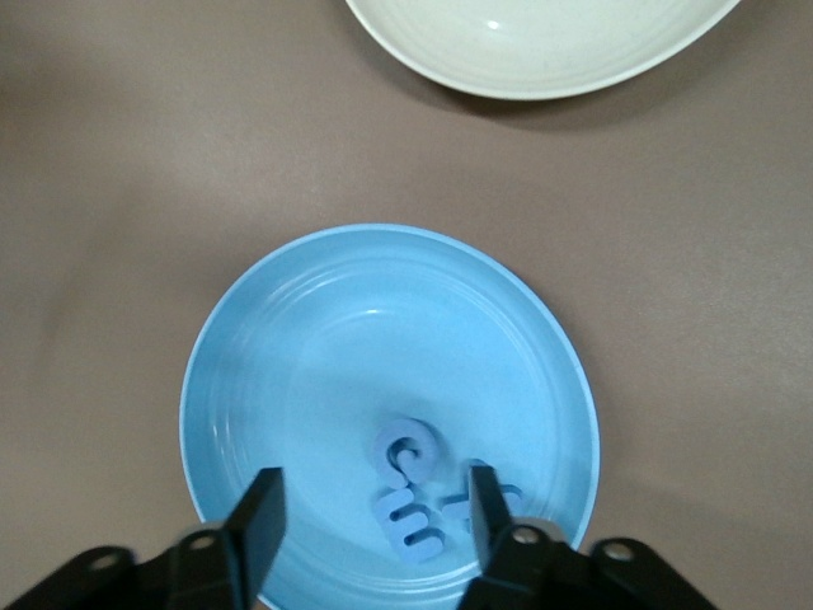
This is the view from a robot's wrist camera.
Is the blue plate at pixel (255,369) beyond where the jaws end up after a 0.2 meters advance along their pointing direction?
No
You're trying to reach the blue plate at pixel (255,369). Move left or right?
Left
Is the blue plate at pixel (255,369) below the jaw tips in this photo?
No
